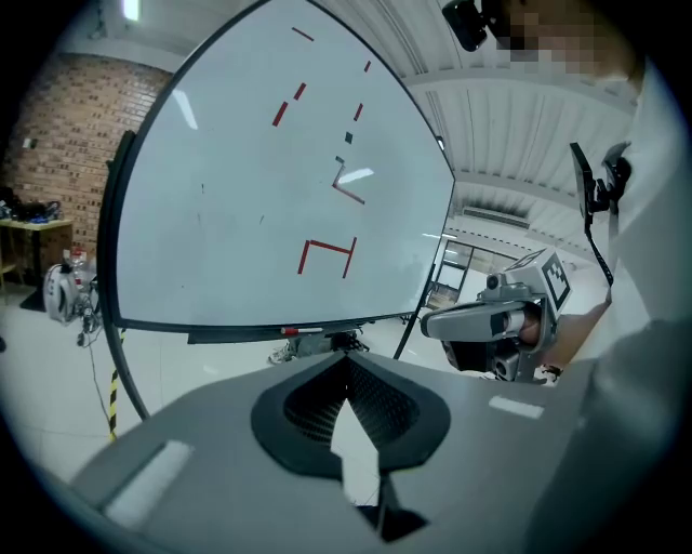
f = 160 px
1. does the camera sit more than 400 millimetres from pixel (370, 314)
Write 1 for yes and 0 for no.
1
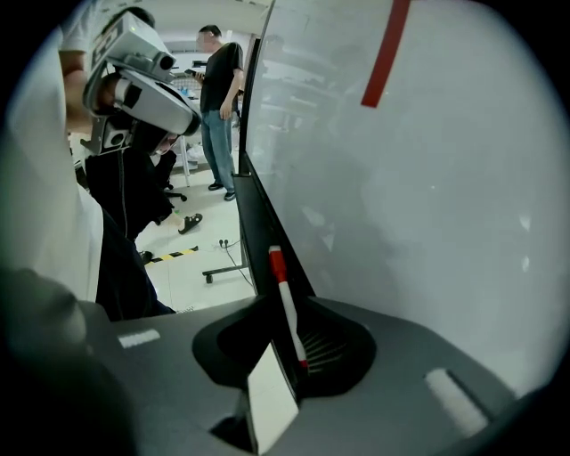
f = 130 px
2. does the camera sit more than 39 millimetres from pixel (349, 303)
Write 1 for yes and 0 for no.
1
